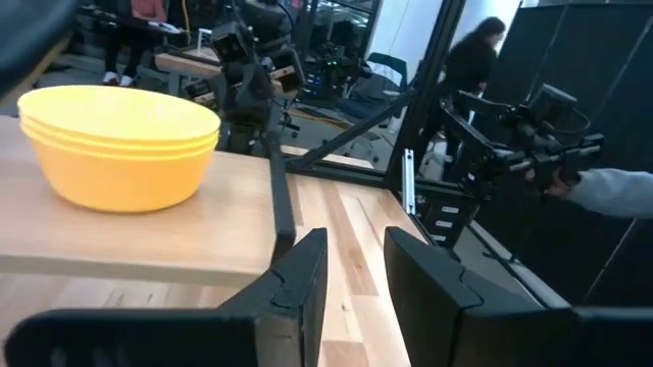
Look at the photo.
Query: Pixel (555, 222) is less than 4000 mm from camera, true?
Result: yep
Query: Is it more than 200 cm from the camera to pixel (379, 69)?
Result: yep
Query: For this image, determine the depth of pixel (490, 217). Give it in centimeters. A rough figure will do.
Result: around 275 cm
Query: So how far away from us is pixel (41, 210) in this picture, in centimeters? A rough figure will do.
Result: around 20 cm
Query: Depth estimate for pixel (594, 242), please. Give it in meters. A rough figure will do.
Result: around 1.98 m
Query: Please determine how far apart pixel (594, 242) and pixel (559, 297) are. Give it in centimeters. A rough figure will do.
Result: around 41 cm
